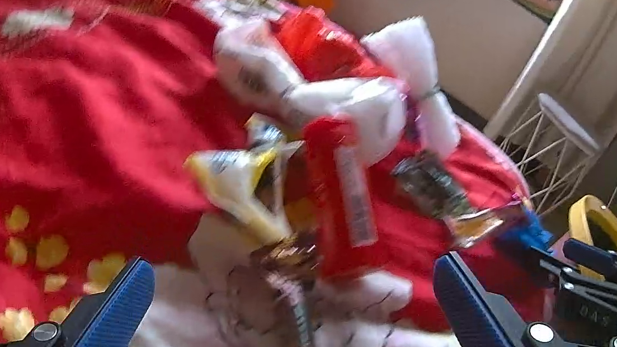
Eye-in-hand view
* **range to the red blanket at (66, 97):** 8.6 inches
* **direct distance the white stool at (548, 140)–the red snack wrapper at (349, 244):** 50.0 inches
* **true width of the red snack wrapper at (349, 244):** 1.2 inches
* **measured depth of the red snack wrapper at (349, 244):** 6.8 inches
